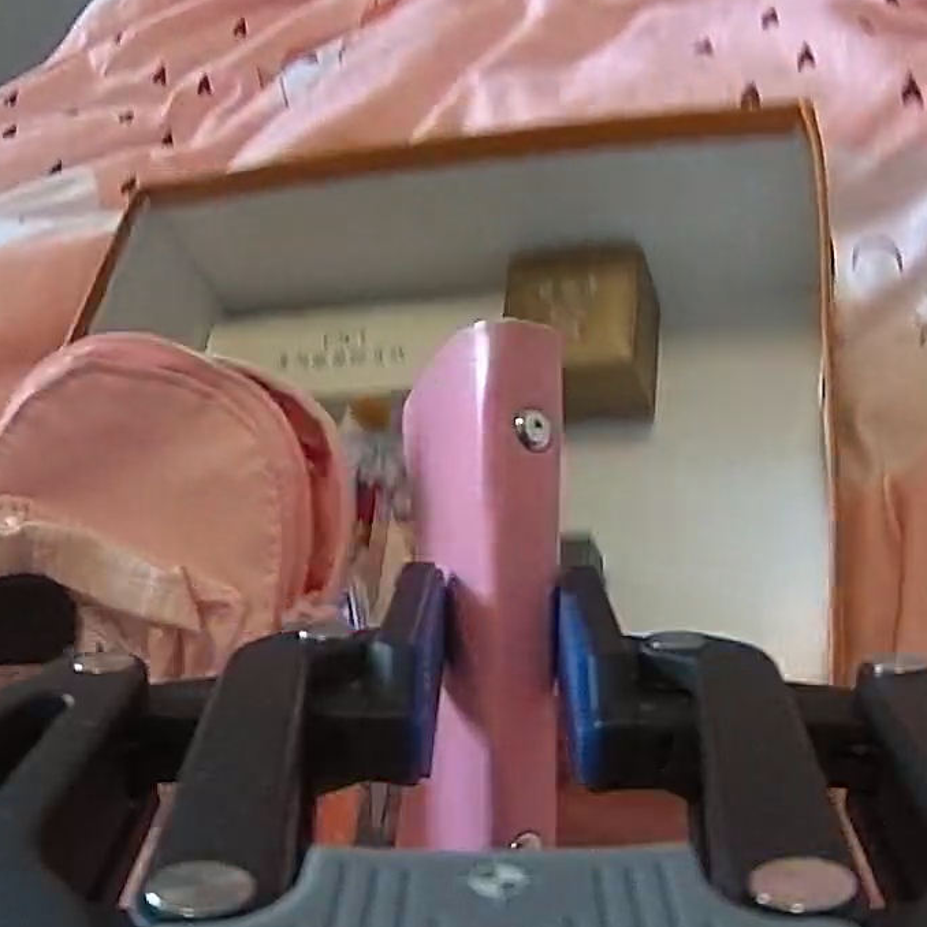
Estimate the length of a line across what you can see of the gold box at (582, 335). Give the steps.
True span ≈ 7.3 cm
Endpoints: (581, 246), (584, 418)
Span in the image = √((584 - 581)² + (418 - 246)²) = 172 px
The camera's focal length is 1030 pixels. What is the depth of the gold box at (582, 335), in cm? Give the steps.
Depth = focal length · true span / span in the image = 1030 · 7.3 / 172 = 43.7 cm
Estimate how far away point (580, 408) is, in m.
0.430
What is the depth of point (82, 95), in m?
0.679
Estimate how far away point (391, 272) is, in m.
0.469
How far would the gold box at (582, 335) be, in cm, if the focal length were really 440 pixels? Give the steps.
Depth = focal length · true span / span in the image = 440 · 7.3 / 172 = 18.7 cm
